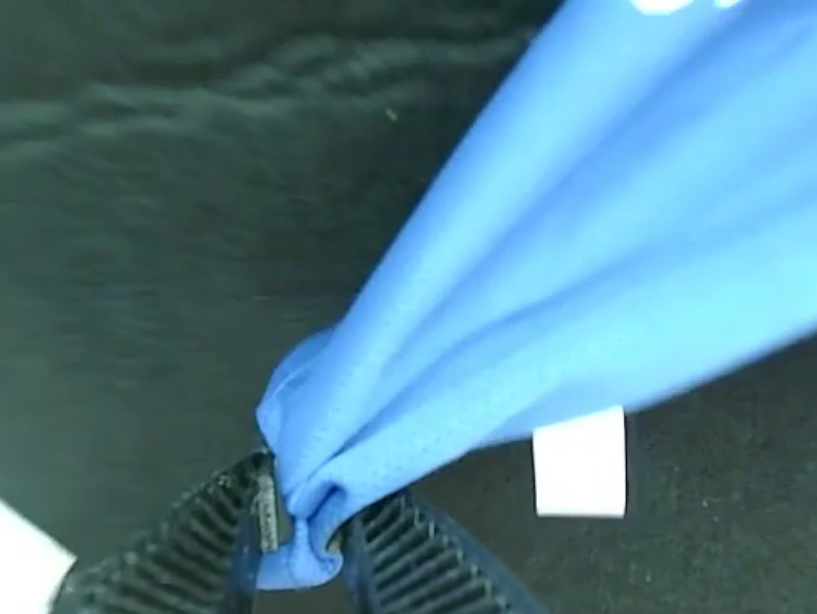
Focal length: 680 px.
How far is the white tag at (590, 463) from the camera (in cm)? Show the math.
Physical size ≈ 2.2 cm
Opposite edges: (534, 465), (626, 462)
Size in the image = sqrt((626 - 534)^2 + (465 - 462)^2) = 92 px
Distance from the camera = focal length * physical size / size in the image = 680 * 2.2 / 92 = 16.3 cm
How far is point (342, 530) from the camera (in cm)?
11.4
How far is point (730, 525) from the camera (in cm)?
17.6
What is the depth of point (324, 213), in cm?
14.6
